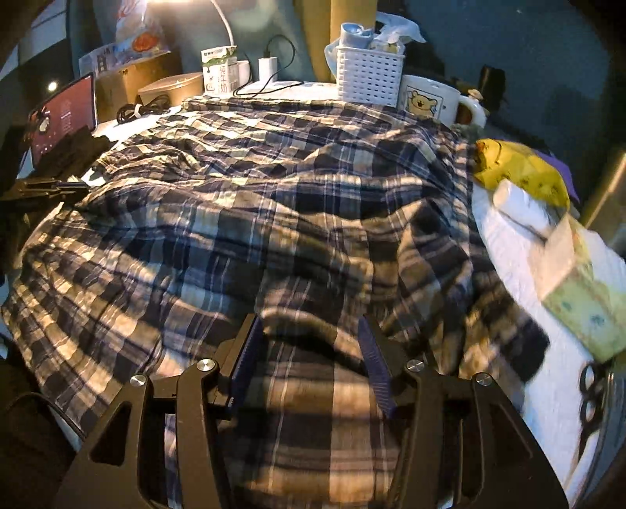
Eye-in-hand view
Operator: Locate a mug and estimate the distance from the camera (m). If something is missing from the image, reply 'NOT_FOUND'.
Robot: (426, 98), 0.265 m
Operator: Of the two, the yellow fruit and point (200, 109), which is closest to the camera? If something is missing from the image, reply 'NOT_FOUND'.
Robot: NOT_FOUND
Operator: what depth is point (254, 201) at
Robot: 0.158 m.
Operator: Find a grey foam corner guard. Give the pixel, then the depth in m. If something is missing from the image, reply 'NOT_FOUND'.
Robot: NOT_FOUND
Operator: Does point (136, 105) appear deeper in the image than point (279, 120)? Yes or no?
Robot: Yes.
